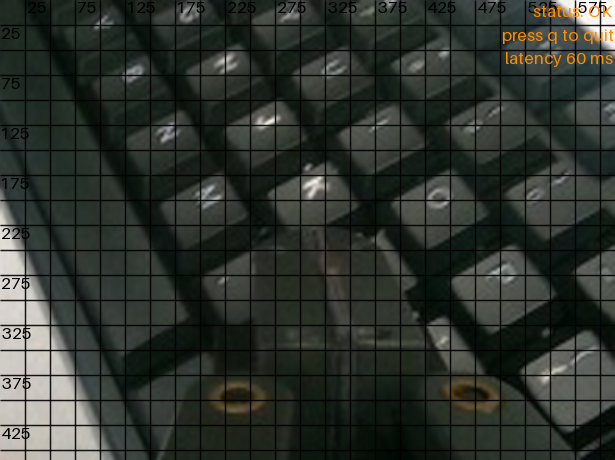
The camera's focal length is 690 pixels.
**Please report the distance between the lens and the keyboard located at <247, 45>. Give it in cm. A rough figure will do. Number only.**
16

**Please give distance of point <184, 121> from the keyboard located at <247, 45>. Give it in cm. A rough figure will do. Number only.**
3

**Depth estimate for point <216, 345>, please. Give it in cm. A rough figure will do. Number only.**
12

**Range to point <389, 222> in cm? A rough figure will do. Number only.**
13

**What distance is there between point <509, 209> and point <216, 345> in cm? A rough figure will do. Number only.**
6

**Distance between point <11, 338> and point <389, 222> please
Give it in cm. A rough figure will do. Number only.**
8

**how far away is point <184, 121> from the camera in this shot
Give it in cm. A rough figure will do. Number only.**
14

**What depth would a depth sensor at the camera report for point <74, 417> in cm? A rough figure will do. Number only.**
13

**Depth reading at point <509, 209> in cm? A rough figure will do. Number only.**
13

